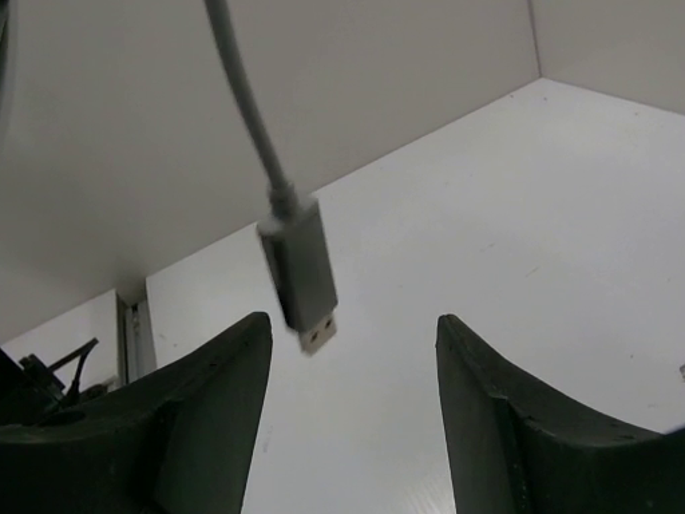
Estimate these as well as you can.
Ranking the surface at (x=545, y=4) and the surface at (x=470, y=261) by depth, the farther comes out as the surface at (x=545, y=4).
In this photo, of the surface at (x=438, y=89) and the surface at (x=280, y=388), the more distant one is the surface at (x=438, y=89).
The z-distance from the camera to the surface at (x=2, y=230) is 66.0 cm.
